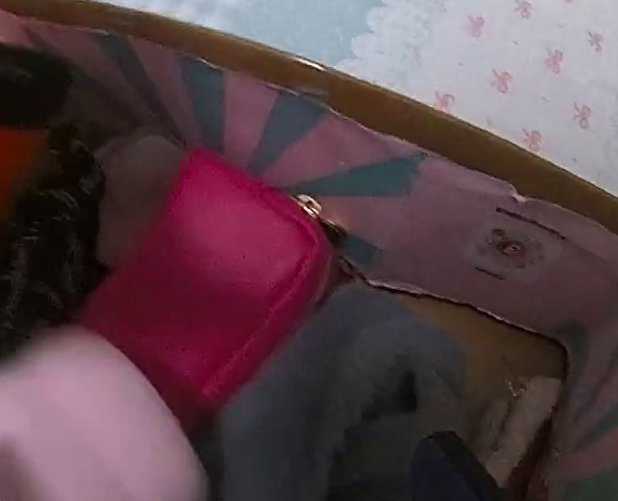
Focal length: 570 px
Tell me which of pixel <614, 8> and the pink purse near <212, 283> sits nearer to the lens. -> pink purse near <212, 283>
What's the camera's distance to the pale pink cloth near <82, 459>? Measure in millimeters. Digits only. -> 119
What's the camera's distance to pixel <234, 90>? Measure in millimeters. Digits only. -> 171
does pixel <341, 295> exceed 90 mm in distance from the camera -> yes
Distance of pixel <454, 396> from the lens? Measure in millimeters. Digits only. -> 143
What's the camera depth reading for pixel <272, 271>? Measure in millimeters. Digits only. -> 160
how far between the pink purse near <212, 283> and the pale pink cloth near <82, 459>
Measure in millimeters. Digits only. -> 63
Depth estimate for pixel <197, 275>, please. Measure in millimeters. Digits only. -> 164
